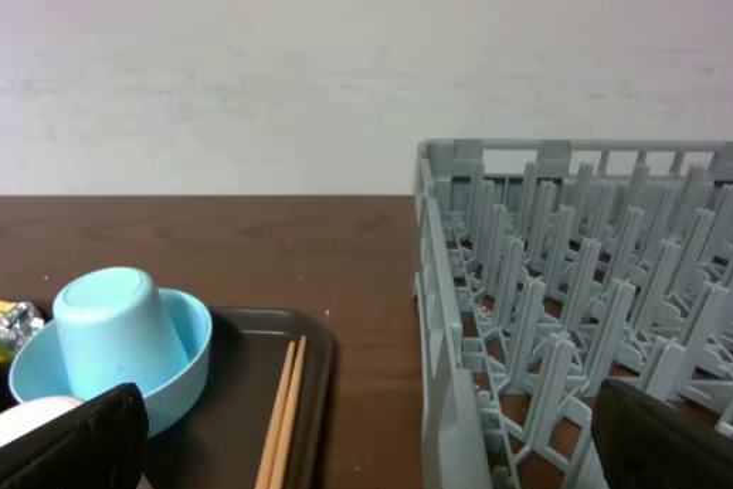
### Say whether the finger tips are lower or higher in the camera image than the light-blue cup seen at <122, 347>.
Lower

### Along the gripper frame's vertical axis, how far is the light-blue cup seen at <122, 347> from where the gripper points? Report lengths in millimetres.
90 mm down

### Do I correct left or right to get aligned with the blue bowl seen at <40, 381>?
Left

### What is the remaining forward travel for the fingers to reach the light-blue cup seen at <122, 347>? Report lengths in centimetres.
Around 14.6 cm

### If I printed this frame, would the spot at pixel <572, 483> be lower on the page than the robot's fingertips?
Yes

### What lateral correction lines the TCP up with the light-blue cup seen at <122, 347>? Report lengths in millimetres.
138 mm left

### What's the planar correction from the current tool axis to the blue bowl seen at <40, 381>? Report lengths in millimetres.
198 mm left; 119 mm down

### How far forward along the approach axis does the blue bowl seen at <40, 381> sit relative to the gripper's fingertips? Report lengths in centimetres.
Around 15.0 cm

